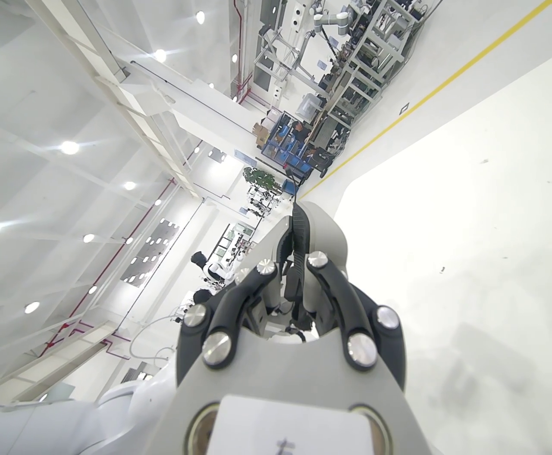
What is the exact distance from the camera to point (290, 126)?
4372mm

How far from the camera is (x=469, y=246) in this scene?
0.288m

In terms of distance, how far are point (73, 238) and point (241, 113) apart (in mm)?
4837

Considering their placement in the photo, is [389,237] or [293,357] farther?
[389,237]

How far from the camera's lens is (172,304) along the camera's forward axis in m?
5.843

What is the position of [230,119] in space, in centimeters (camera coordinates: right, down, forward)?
(-140.5, -209.9, 432.7)

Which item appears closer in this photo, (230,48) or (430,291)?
(430,291)

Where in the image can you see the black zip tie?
(293, 188)

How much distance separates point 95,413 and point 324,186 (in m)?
3.617

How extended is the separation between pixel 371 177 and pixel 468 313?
1.653 ft

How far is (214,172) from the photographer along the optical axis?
650.0 centimetres

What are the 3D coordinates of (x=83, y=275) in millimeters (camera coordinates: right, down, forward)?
(-5572, 1681, 5110)

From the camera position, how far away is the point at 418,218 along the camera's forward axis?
401 mm

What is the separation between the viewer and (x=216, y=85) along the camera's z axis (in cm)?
550.6

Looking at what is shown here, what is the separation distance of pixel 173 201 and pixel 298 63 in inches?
224.56

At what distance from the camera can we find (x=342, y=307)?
71 mm

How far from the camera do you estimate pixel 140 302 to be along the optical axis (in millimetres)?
5777

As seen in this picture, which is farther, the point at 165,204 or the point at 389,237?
the point at 165,204
